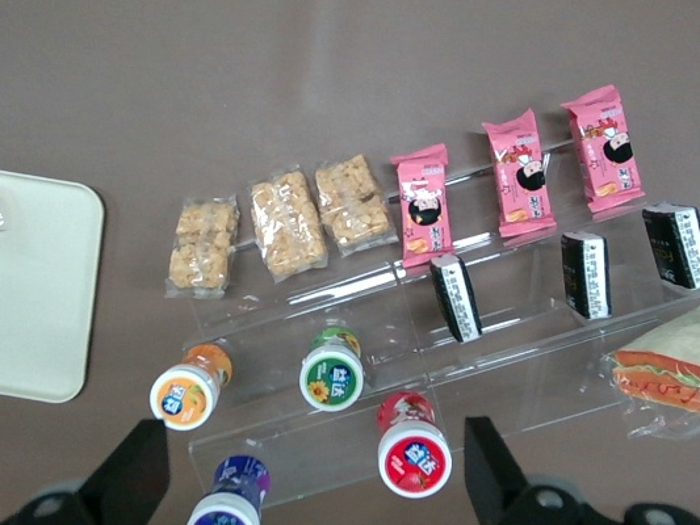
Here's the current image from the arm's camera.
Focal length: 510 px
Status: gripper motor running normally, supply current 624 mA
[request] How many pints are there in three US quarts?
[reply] There are 6 US pints in three US quarts.
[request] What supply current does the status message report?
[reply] The reported supply current is 624 mA.
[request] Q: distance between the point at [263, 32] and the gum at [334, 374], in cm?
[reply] Roughly 39.0cm.
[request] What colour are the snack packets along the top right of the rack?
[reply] The packets are pink.
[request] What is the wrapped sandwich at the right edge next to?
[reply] The clear plastic rack.
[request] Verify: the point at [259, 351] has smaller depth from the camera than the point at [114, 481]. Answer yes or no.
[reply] No.
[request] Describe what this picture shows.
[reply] A robot gripper's view of a grey surface with a clear tiered rack holding wrapped crispy snacks, pink packets, small black packages and colourful-lidded bottles, with a sandwich to the right and a pale tray to the left.
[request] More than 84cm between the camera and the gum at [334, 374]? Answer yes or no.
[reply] No.
